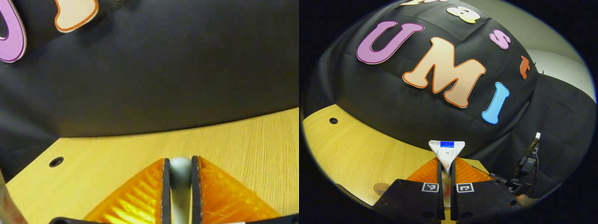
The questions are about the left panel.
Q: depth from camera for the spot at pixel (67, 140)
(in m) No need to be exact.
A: 0.76 m
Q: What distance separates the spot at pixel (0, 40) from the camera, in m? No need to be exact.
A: 0.55 m
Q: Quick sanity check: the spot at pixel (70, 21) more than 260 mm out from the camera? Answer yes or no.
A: yes
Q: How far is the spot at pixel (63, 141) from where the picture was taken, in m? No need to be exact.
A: 0.76 m
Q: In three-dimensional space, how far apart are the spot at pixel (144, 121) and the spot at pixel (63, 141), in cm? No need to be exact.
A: 36 cm
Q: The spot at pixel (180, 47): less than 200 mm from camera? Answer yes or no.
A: no
